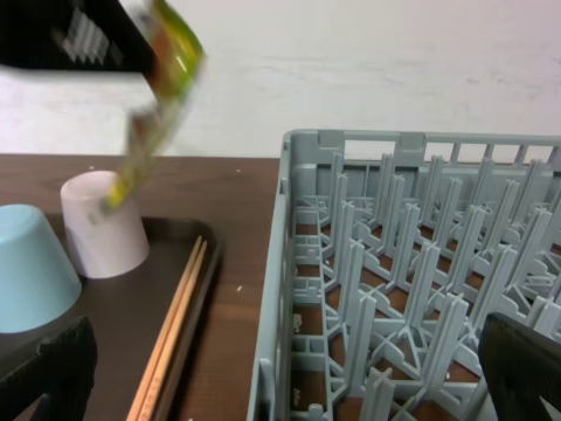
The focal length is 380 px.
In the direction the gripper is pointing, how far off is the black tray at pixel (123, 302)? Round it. 0.20 metres from the fingertips.
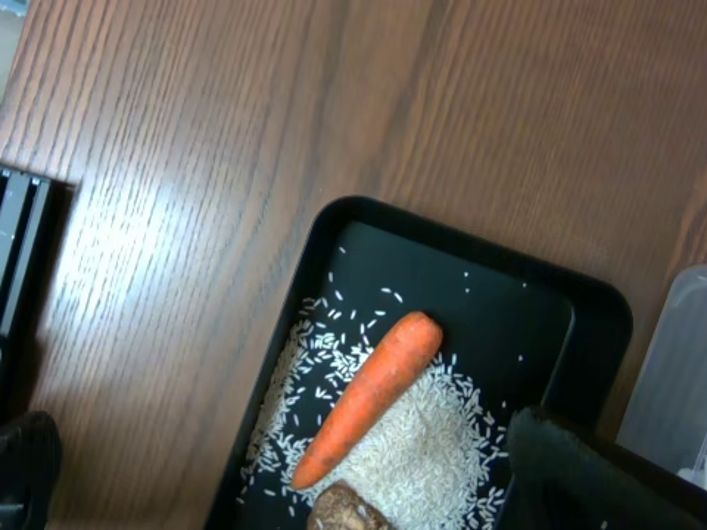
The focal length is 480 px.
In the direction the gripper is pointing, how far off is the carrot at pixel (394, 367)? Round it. 0.16 metres from the fingertips.
